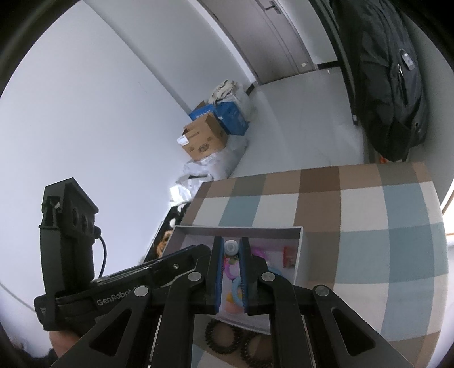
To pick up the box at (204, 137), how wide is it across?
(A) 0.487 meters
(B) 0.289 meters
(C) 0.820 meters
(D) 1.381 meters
(B)
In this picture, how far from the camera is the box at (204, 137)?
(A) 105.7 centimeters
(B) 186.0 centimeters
(A)
